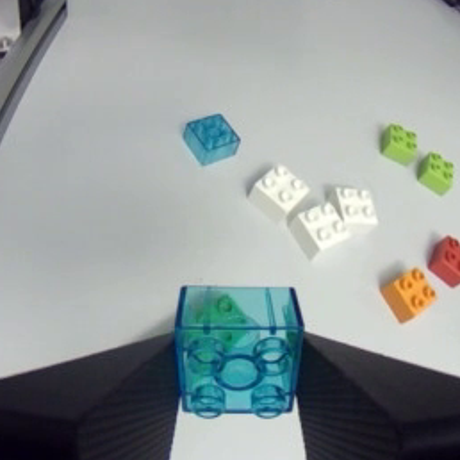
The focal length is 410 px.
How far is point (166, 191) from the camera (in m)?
0.289
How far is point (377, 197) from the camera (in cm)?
34.4
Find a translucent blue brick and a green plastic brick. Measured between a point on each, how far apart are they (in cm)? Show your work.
Translucent blue brick: at (238, 328), depth ~ 9.2 cm
Green plastic brick: at (400, 145), depth ~ 36.0 cm
Difference in the image plane ~ 18.4 cm
Depth difference = 36.0 - 9.2 = 26.8 cm
Total distance = sqrt(difference in the image plane**2 + depth difference**2) = sqrt(18.4**2 + 26.8**2) = 32.5 cm
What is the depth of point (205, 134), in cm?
30.0
